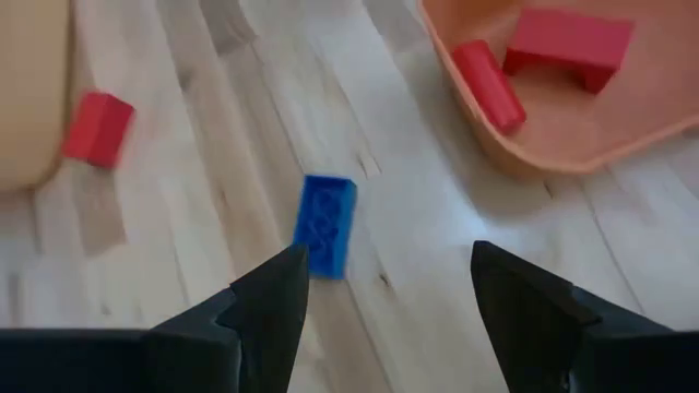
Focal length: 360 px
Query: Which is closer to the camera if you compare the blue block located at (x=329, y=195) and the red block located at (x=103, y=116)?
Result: blue block
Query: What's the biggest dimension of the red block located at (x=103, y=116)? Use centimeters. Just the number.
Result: 6
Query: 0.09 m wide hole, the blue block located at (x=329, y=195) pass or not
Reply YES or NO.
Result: YES
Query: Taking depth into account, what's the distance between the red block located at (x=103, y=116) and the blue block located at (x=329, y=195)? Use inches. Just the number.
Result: 9
